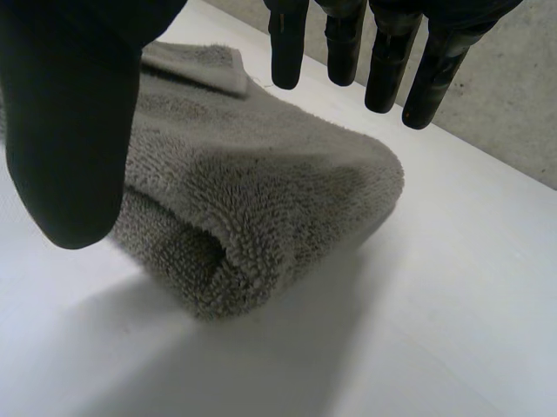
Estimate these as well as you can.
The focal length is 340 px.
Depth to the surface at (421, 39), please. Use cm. 60.5
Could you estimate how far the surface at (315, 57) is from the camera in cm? 72.8
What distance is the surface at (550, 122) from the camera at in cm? 53.6
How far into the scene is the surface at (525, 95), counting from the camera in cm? 54.5
